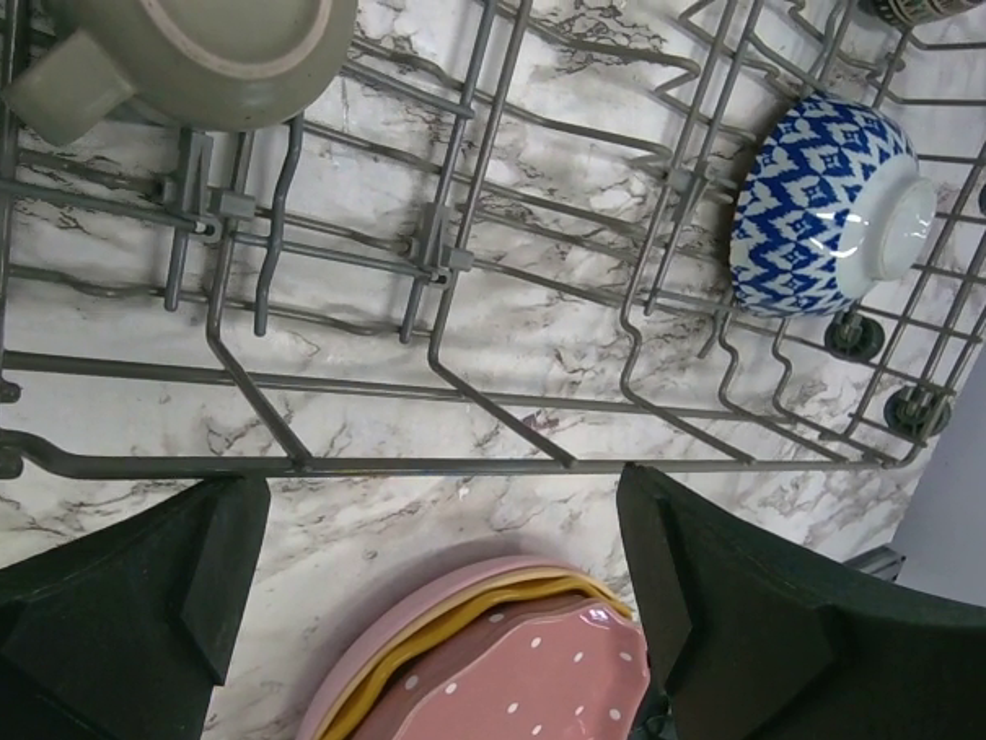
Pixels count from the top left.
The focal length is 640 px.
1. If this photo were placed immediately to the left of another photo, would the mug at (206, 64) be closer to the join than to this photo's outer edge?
no
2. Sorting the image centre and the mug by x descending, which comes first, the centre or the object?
the centre
